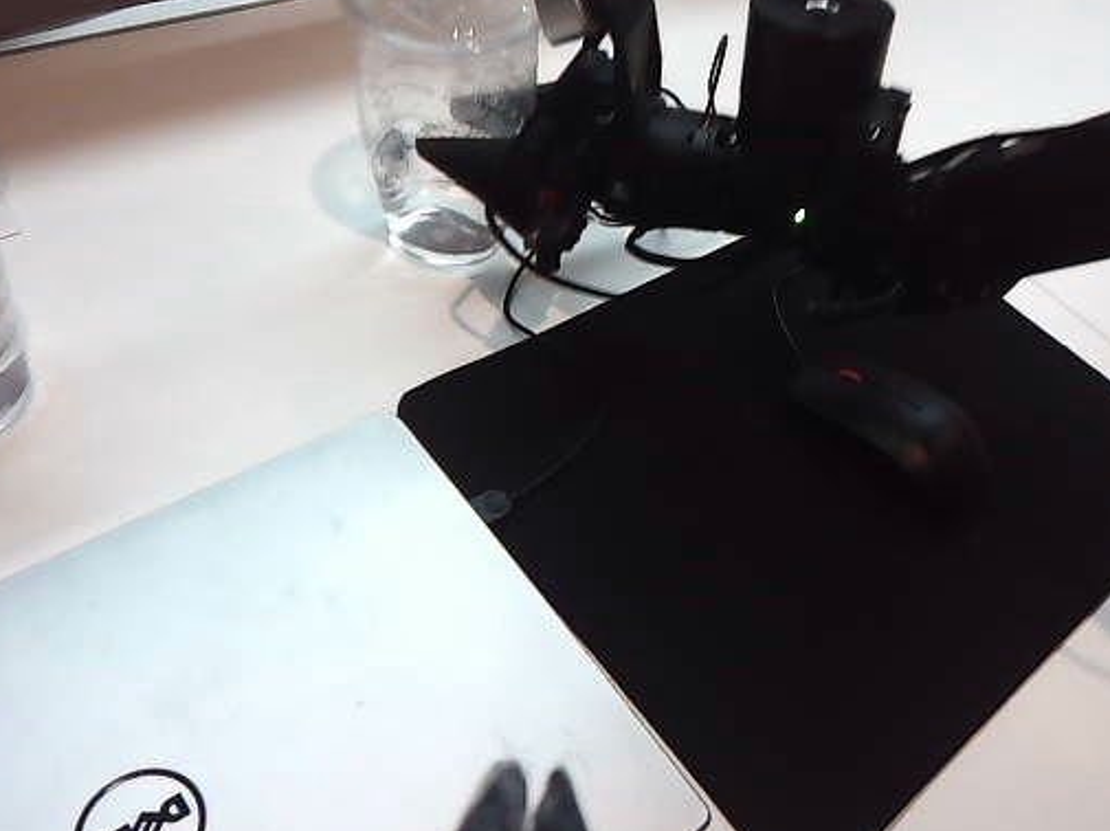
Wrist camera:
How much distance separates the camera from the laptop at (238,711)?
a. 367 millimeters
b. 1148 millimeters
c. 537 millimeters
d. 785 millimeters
a

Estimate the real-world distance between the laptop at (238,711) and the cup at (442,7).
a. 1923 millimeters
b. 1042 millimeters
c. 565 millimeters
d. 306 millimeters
d

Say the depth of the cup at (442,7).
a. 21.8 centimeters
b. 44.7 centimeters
b

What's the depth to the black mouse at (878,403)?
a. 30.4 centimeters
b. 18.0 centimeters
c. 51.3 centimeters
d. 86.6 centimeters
c

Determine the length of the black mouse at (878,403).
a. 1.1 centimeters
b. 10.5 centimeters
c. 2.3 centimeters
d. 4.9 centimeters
b

